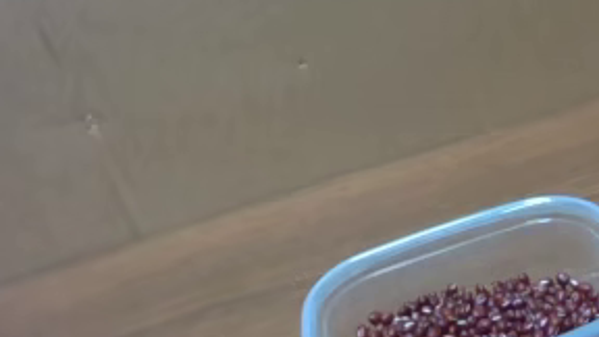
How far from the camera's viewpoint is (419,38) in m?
0.594

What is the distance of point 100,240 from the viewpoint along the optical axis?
26.15 inches

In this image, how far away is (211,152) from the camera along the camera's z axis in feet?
2.080

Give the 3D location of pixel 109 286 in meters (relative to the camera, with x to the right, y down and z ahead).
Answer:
(-0.155, 0.098, 0.596)

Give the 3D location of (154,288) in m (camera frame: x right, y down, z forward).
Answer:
(-0.112, 0.096, 0.565)

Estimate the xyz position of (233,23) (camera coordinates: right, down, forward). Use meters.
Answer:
(-0.053, -0.123, 0.592)

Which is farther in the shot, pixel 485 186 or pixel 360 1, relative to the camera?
pixel 360 1

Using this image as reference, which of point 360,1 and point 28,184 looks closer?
point 360,1

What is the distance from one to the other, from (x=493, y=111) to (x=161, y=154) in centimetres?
30.7

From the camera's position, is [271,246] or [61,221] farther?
[61,221]

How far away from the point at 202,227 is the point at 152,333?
15.2 centimetres

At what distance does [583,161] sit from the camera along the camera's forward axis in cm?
51.3

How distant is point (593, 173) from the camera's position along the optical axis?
492 mm

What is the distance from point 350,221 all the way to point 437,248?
208 mm

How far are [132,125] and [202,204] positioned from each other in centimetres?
9.5

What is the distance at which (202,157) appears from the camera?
2.084ft

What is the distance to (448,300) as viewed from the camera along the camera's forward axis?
13.27 inches

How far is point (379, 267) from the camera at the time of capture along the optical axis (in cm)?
35.1

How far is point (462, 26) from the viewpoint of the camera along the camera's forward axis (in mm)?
589

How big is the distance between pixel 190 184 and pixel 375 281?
1.075 ft

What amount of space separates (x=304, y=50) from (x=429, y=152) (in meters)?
0.148

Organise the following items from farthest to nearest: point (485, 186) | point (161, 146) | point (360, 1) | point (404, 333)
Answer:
point (161, 146) → point (360, 1) → point (485, 186) → point (404, 333)

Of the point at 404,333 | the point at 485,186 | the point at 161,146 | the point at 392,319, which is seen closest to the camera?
the point at 404,333
